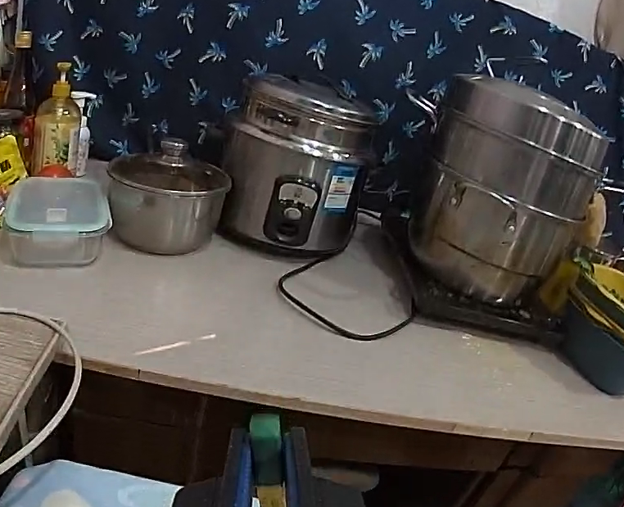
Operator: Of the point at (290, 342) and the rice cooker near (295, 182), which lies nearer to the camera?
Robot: The point at (290, 342)
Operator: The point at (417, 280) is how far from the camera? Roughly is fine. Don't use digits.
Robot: Seventy-seven centimetres
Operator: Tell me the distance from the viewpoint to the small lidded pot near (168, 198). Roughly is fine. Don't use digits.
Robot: Sixty-eight centimetres
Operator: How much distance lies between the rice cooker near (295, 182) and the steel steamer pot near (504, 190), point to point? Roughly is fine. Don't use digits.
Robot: Thirty centimetres
